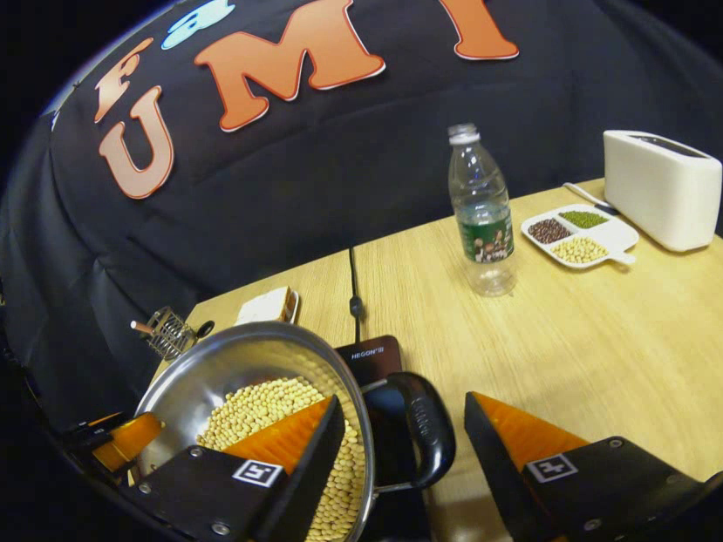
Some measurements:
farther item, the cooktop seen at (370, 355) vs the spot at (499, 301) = the spot at (499, 301)
